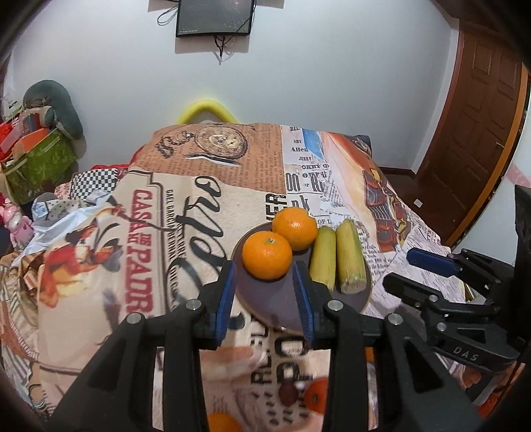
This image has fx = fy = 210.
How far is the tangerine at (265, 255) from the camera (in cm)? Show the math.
True size: about 6.1 cm
Opposite edges: (241, 255), (292, 255)
Apparent size = 292 - 241 = 51 px
Distance from the camera = focal length * true size / apparent size = 210 * 6.1 / 51 = 25.1 cm
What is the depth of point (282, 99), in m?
1.125
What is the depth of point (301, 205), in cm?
37.7
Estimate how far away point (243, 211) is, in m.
0.349
